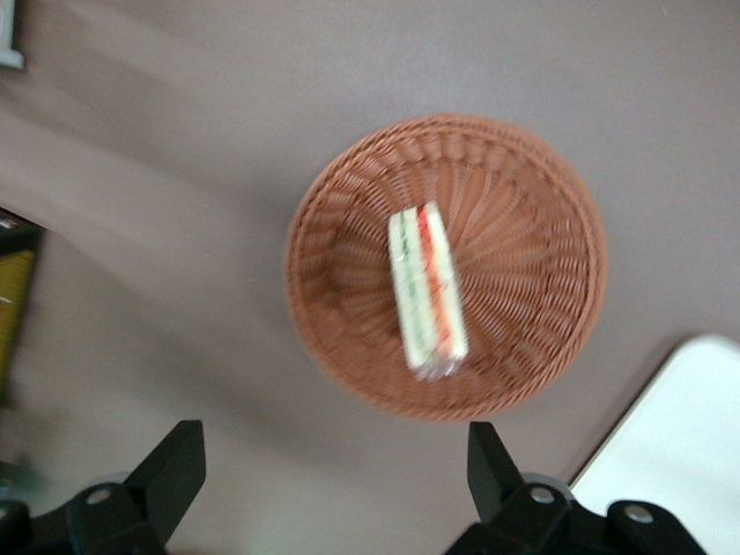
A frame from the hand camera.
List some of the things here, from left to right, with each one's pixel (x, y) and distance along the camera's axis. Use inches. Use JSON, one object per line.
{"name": "black and yellow box", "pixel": [20, 238], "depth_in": 17.7}
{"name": "white plastic object", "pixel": [428, 302], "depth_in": 14.7}
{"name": "brown wicker basket", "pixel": [527, 239], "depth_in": 17.3}
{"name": "white plastic object", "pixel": [675, 449], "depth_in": 19.9}

